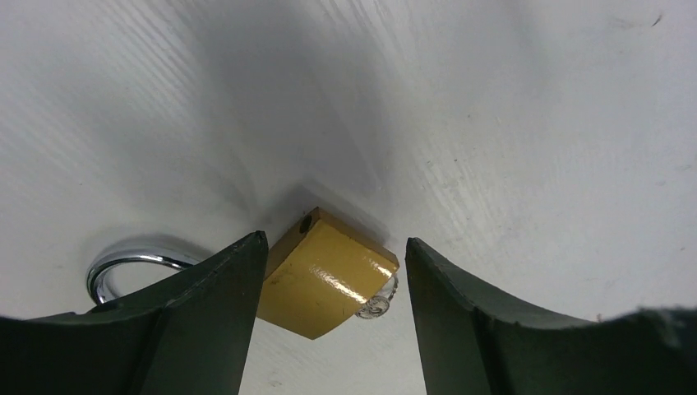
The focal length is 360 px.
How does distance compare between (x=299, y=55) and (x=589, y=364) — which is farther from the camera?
(x=299, y=55)

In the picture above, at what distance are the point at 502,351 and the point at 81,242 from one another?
172mm

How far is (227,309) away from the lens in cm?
10.4

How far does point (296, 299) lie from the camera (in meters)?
0.17

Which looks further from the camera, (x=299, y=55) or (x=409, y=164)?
(x=409, y=164)

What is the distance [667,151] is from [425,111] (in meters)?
0.14

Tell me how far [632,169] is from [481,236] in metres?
0.08

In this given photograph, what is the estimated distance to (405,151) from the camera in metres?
0.16

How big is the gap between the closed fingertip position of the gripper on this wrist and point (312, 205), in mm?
23

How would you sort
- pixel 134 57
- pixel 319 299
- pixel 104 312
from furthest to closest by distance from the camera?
pixel 319 299 → pixel 134 57 → pixel 104 312

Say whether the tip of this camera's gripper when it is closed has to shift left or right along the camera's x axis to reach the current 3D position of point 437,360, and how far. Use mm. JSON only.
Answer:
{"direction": "right", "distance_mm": 30}

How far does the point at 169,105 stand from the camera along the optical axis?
13.0cm

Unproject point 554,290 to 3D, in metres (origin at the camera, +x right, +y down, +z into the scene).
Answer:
(0.135, 0.058, 0.229)

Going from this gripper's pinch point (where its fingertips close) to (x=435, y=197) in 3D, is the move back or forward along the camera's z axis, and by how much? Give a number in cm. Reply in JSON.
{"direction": "forward", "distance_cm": 2.3}

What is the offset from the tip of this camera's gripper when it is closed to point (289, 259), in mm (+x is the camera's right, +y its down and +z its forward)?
(-20, 8, 6)

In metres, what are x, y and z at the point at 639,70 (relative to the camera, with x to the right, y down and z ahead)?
(0.127, -0.057, 0.152)

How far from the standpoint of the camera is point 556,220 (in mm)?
195

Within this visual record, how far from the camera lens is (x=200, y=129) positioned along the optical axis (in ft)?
0.45

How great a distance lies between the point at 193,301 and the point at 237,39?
0.09 metres

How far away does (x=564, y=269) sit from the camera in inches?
8.60

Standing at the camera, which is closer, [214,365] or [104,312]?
[104,312]

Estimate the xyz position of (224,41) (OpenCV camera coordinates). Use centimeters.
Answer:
(-4.2, -5.5, 12.2)

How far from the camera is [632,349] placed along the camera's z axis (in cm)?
3.5

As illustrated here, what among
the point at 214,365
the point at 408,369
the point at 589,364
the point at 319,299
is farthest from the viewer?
the point at 408,369

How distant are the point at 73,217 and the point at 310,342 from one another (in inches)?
5.54

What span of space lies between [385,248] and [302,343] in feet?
0.29

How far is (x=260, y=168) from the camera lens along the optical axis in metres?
0.15
